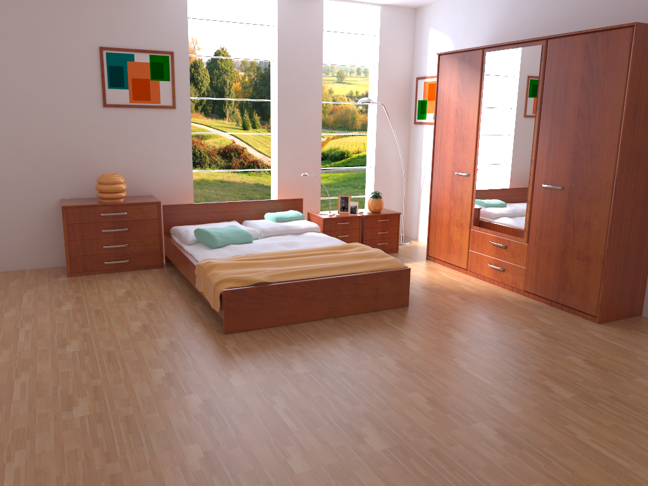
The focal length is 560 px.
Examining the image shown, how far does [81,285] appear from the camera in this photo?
15.1ft

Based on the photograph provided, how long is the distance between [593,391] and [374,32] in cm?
458

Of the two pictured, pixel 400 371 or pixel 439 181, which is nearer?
pixel 400 371

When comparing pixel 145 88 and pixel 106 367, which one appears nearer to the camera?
pixel 106 367

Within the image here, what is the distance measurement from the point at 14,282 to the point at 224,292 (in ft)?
7.30

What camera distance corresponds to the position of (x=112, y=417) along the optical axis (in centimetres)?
260

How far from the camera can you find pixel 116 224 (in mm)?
4921

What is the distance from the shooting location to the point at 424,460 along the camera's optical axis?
2.31 metres

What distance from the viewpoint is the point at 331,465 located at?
2.27 metres

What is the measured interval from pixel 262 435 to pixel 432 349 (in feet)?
4.45

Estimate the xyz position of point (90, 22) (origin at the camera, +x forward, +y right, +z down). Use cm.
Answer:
(488, -203, -192)

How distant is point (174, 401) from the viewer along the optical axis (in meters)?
2.75

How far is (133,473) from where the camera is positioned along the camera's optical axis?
219 cm

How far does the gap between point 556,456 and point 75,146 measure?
4521 millimetres

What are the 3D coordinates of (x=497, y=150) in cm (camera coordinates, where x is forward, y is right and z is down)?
(466, 144, -77)

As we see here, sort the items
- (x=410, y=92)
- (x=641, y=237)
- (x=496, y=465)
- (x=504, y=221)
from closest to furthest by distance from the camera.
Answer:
(x=496, y=465) < (x=641, y=237) < (x=504, y=221) < (x=410, y=92)

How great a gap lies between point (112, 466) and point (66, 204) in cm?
310

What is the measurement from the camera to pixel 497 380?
3.04 meters

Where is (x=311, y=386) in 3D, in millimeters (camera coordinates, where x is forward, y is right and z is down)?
(2926, -64, 751)

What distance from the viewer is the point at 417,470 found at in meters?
2.24

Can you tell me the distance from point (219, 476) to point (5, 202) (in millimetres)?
3789

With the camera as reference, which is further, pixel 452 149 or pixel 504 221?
pixel 452 149

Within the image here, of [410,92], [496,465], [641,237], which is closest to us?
[496,465]
